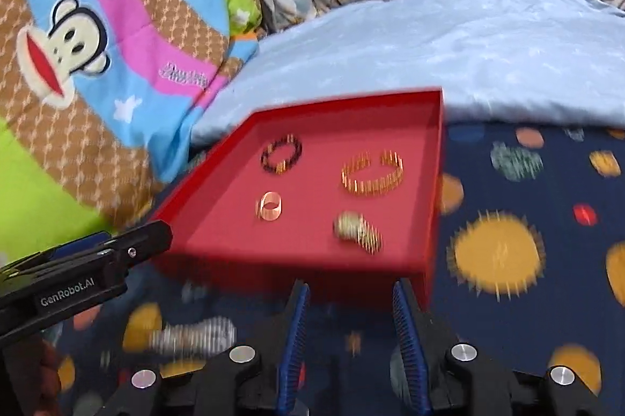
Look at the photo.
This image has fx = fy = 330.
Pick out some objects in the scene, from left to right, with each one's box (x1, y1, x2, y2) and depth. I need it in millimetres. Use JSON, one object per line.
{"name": "red box", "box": [153, 90, 443, 310], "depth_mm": 309}
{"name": "gold ring", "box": [256, 191, 282, 221], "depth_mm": 315}
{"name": "gold hair claw clip", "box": [334, 212, 381, 254], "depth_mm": 249}
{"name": "gold bracelet", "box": [342, 151, 403, 196], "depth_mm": 297}

